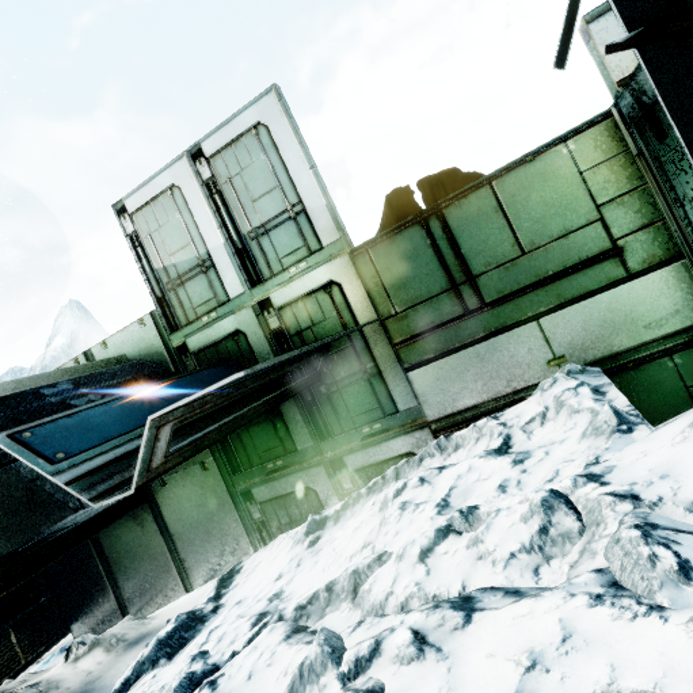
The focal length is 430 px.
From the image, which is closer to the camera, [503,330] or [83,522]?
[503,330]

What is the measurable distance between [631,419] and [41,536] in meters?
8.83

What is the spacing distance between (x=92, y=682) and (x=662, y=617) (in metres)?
7.21

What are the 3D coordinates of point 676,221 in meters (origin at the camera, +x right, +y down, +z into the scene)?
(3.57, -1.36, 4.52)

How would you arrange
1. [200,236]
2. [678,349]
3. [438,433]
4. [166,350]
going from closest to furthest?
[678,349], [438,433], [200,236], [166,350]

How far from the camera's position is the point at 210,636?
4628 mm

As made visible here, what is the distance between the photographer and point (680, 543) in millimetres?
1951

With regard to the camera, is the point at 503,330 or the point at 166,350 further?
the point at 166,350

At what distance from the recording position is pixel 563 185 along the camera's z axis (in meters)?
4.88

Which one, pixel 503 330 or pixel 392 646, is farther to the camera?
pixel 503 330

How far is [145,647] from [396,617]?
14.2ft

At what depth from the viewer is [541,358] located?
5.31 metres

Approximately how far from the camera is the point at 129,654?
650cm

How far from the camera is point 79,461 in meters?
3.99

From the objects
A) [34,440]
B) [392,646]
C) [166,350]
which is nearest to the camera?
[392,646]

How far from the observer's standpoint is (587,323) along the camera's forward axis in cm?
506

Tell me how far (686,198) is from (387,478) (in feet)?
15.5

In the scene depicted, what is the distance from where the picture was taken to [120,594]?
8.92 meters

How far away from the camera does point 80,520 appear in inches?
292

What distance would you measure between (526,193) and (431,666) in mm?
4729

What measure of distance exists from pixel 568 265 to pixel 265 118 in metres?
4.66

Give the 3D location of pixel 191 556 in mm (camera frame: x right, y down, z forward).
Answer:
(-2740, 3702, 8091)

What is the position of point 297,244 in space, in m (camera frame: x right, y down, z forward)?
(-0.72, -1.53, 6.37)
